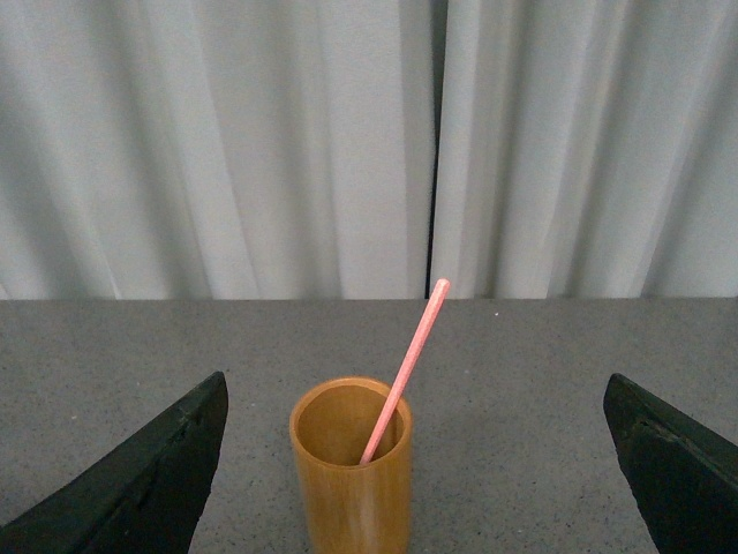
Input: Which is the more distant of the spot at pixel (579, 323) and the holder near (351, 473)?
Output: The spot at pixel (579, 323) is more distant.
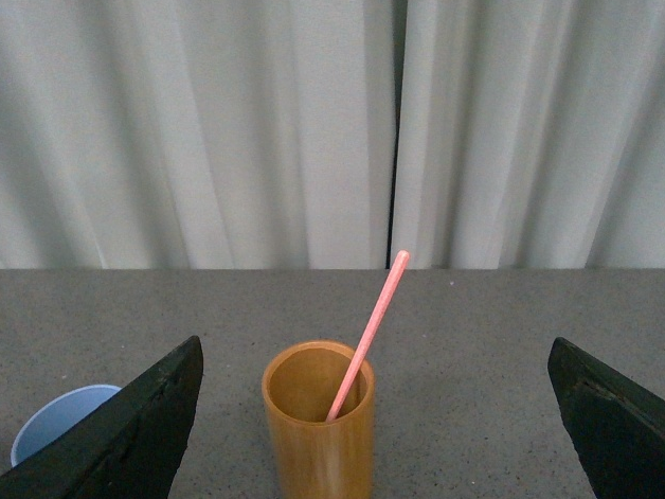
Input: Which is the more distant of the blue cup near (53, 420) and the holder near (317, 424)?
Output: The blue cup is more distant.
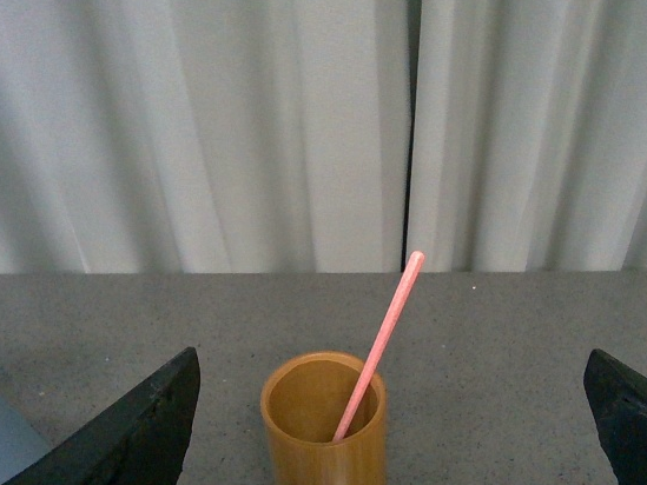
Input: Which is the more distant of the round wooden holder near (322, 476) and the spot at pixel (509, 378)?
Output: The spot at pixel (509, 378) is more distant.
